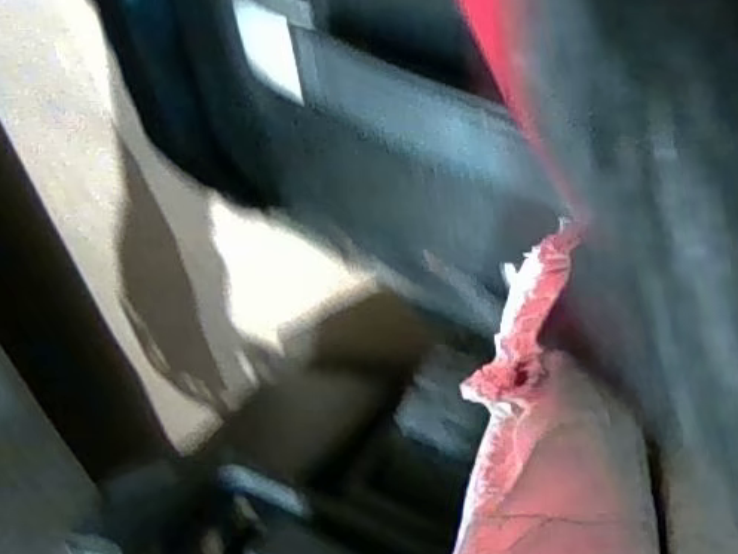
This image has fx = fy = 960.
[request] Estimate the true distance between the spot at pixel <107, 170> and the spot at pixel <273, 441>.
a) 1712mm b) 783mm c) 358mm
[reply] c) 358mm
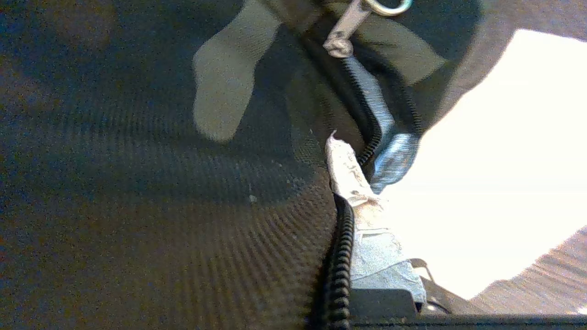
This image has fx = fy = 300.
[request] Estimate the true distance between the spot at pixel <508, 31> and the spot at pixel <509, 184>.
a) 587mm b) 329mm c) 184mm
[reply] c) 184mm
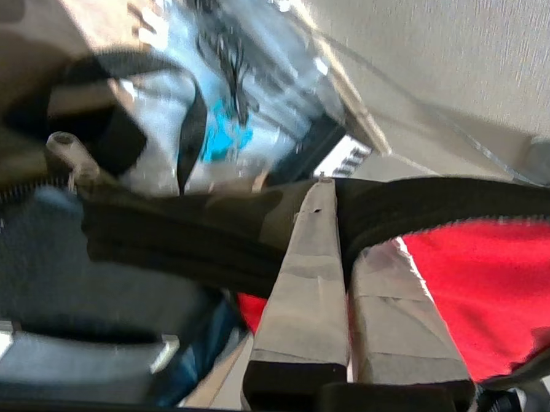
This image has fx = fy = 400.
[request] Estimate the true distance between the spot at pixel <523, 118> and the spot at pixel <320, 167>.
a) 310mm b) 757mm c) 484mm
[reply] a) 310mm
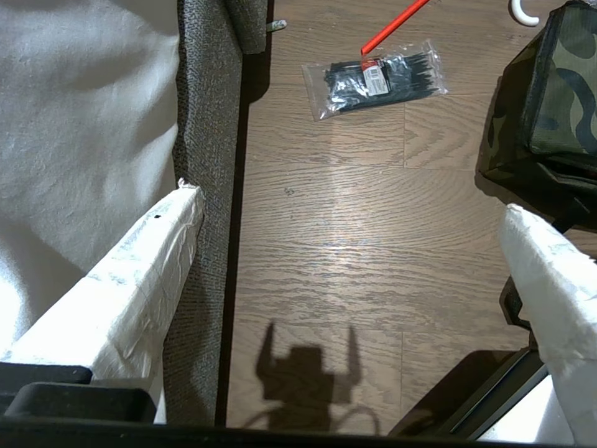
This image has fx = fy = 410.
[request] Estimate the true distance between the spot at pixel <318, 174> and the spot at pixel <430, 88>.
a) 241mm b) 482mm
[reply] a) 241mm
